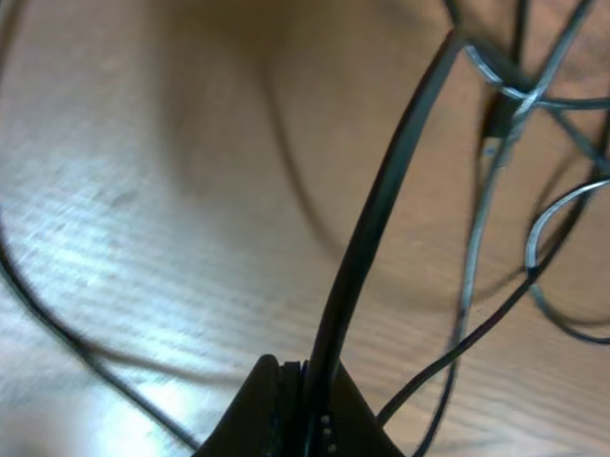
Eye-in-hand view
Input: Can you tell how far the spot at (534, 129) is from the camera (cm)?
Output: It's 20.8 cm away.
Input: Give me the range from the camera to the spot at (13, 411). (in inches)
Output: That's 6.9 in.
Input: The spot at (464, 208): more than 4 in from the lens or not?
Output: yes
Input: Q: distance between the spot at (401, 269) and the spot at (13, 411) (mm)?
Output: That's roughly 183 mm.
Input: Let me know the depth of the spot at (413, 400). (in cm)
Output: The camera is 24.1 cm from the spot at (413, 400).
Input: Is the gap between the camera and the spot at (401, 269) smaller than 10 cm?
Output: no
